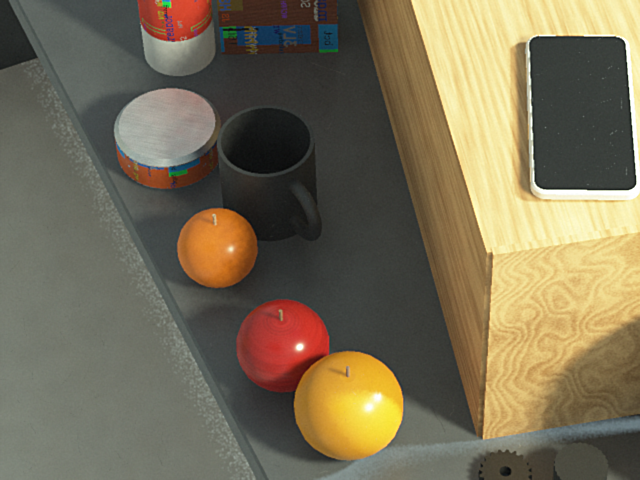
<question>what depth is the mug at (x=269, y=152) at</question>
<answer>About 5.4ft from the camera.</answer>
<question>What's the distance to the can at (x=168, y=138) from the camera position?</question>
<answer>It's roughly 5.4ft from the lens.</answer>
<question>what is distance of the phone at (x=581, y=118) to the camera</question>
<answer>Looks like 4.6ft.</answer>
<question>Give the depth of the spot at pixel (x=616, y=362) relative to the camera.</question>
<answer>Estimated at 4.7ft.</answer>
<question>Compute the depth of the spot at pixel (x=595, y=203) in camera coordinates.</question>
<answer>4.4ft or so.</answer>
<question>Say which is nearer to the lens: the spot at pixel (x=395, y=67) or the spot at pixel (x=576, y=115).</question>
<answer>The closer one is the spot at pixel (x=576, y=115).</answer>
